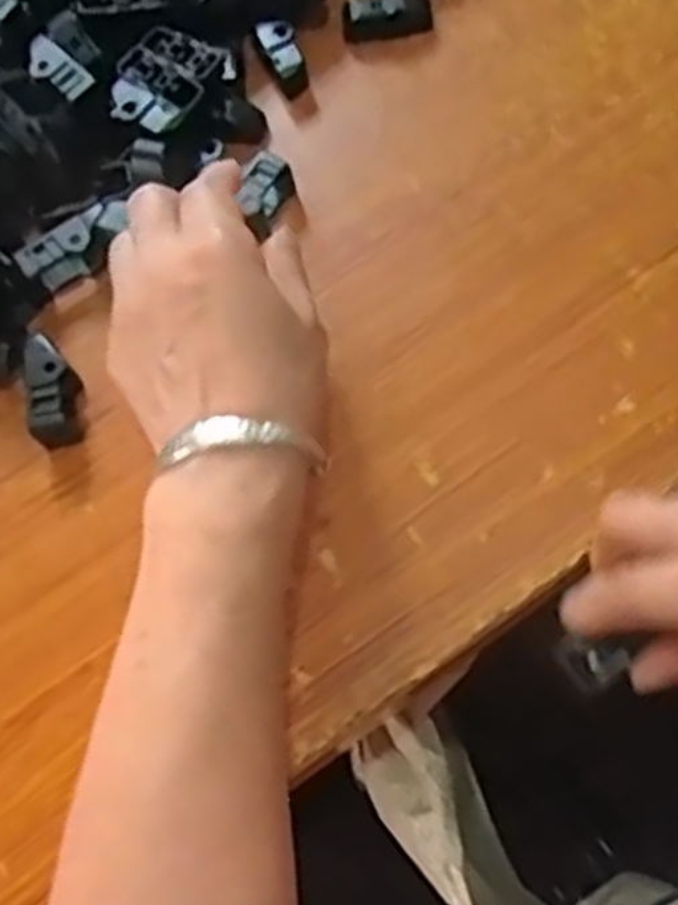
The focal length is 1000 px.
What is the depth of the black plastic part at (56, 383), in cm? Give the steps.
Edges: (41, 332), (55, 449)
Actual size: about 5.3 cm
Apparent size = sqrt((55 - 41)^2 + (449 - 332)^2) = 118 px
Depth = focal length * actual size / apparent size = 1000 * 5.3 / 118 = 44.9 cm
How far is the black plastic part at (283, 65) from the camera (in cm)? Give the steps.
Edges: (263, 21), (299, 96)
Actual size: about 4.3 cm
Apparent size = sqrt((299 - 263)^2 + (96 - 21)^2) = 83 px
Depth = focal length * actual size / apparent size = 1000 * 4.3 / 83 = 51.8 cm
